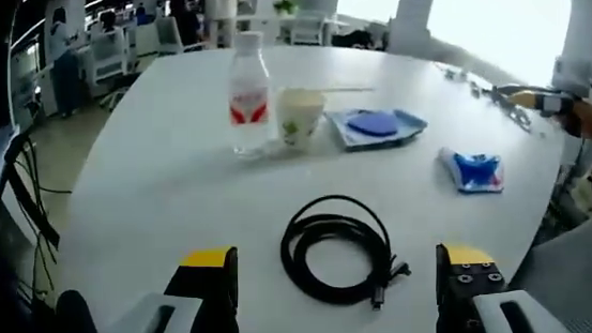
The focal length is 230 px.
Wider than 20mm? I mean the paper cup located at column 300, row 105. yes
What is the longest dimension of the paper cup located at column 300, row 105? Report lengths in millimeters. about 92mm
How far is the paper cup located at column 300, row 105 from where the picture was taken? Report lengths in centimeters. about 30.9cm
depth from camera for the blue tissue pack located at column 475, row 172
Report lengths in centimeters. about 35.6cm
